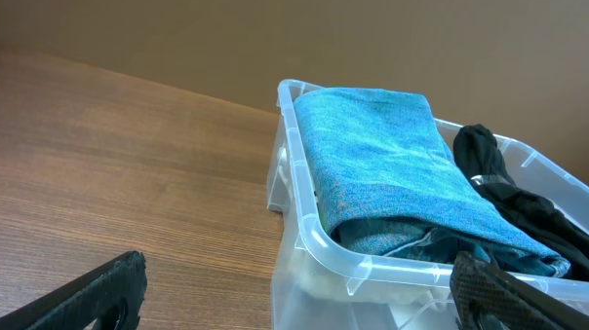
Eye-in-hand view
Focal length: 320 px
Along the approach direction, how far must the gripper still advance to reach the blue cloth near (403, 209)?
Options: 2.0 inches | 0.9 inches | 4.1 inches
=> 4.1 inches
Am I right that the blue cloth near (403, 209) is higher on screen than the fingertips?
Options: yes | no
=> yes
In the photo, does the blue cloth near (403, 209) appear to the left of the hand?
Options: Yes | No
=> No
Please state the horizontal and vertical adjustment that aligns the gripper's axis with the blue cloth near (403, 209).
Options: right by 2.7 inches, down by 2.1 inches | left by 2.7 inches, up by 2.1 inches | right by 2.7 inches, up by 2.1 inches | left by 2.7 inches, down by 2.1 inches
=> right by 2.7 inches, down by 2.1 inches
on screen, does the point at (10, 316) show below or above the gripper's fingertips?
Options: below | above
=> below
